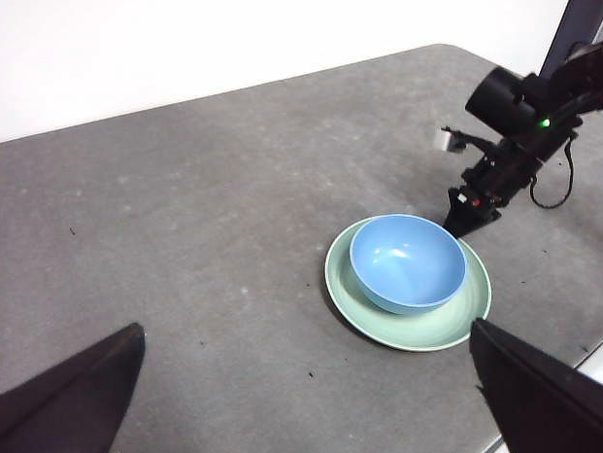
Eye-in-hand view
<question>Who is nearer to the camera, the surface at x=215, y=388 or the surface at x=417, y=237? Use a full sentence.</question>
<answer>Measured from the camera, the closer of the surface at x=215, y=388 and the surface at x=417, y=237 is the surface at x=215, y=388.</answer>
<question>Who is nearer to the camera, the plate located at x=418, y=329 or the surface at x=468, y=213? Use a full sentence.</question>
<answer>Measured from the camera, the closer of the plate located at x=418, y=329 and the surface at x=468, y=213 is the plate located at x=418, y=329.</answer>
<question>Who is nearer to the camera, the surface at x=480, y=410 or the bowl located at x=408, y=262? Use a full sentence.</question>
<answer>Measured from the camera, the closer of the surface at x=480, y=410 and the bowl located at x=408, y=262 is the surface at x=480, y=410.</answer>
